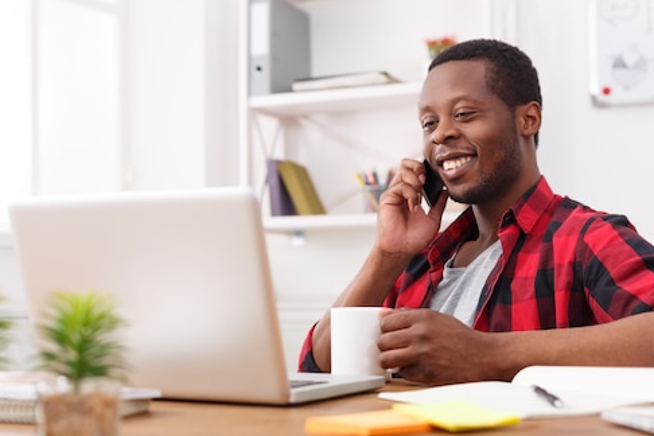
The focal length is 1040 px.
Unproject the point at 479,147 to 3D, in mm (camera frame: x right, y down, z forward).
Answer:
(266, -123, 1829)

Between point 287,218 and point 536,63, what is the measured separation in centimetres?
85

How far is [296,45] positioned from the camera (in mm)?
3252

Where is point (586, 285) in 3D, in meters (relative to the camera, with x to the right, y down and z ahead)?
(0.40, 0.10, 1.62)

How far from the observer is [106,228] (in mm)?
1063

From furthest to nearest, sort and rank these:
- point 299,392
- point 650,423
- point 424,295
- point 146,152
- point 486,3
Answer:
1. point 146,152
2. point 486,3
3. point 424,295
4. point 299,392
5. point 650,423

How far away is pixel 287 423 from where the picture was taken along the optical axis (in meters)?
0.91

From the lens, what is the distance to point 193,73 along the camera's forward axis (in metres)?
3.36

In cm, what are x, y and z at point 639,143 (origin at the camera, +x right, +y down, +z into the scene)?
(86, -21, 291)

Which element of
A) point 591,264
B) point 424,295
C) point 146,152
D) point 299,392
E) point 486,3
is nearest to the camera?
point 299,392

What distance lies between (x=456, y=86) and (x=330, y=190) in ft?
4.76

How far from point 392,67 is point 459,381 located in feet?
6.74

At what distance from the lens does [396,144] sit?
3.21 meters

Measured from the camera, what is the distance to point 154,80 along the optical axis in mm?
3423

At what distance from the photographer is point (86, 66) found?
3.34m

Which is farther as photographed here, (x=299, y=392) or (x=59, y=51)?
(x=59, y=51)

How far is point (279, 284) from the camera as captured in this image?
3323mm

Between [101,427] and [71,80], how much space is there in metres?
2.74

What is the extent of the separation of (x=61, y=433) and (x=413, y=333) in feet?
2.17

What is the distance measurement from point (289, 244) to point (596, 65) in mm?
1083

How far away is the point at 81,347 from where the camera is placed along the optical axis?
670 mm

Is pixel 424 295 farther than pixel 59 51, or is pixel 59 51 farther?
pixel 59 51

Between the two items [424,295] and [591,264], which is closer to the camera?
[591,264]
